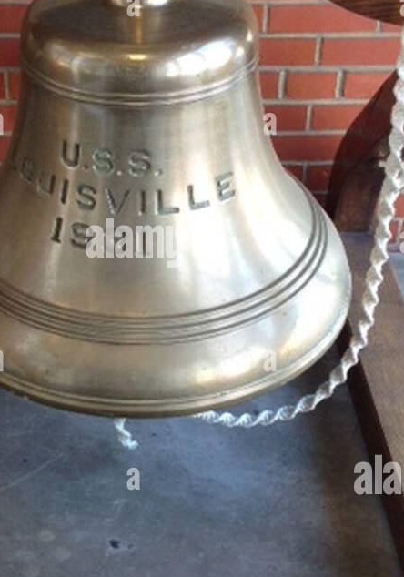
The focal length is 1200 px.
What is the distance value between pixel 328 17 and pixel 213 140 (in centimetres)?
135

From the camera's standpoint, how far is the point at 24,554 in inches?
80.8

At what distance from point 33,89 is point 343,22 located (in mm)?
1403

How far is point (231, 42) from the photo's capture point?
1.28m

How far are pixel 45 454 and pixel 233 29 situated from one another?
1186mm

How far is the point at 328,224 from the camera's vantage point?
1.56 metres

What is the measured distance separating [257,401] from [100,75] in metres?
1.31

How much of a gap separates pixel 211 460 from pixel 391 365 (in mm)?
400

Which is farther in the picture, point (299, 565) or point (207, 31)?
point (299, 565)

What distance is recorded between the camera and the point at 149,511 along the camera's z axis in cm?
215

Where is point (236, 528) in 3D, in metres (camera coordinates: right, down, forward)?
(0.06, 0.43, 2.13)

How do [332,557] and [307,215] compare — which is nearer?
[307,215]

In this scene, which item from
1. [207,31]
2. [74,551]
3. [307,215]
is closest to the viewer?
[207,31]

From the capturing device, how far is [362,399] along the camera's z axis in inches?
91.8

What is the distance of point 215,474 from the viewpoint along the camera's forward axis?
2.24 metres

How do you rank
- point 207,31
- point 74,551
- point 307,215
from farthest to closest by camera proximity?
point 74,551 → point 307,215 → point 207,31

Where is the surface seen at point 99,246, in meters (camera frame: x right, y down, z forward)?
(-0.11, -0.05, 1.32)

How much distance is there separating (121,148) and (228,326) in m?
0.23

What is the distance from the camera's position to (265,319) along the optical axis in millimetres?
1372

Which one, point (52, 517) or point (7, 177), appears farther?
point (52, 517)

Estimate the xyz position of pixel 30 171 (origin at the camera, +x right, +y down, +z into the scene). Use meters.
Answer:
(-0.20, -0.13, 1.37)

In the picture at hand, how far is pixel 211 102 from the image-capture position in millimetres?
1296

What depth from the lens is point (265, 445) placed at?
7.61ft
